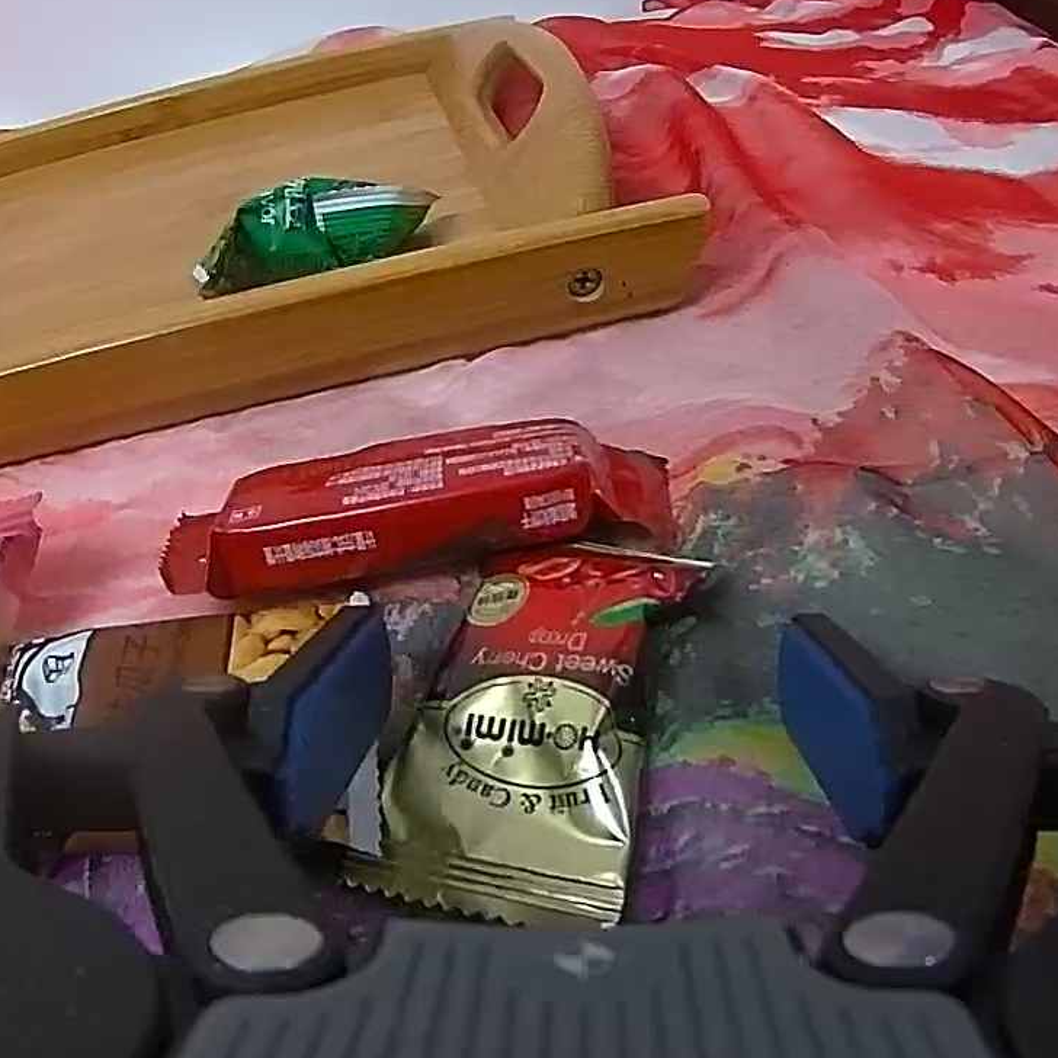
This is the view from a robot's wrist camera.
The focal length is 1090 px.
<question>How far does the camera sit from the colourful cloth at 991,287?
[A] 5 inches
[B] 10 inches</question>
<answer>B</answer>
<question>How far from the camera would you say the green packet is?
[A] 10 inches
[B] 16 inches</question>
<answer>A</answer>
<question>Can you measure the colourful cloth at 991,287 to the red snack bag at 362,516?
[A] 7 inches
[B] 19 inches
[C] 11 inches</question>
<answer>A</answer>
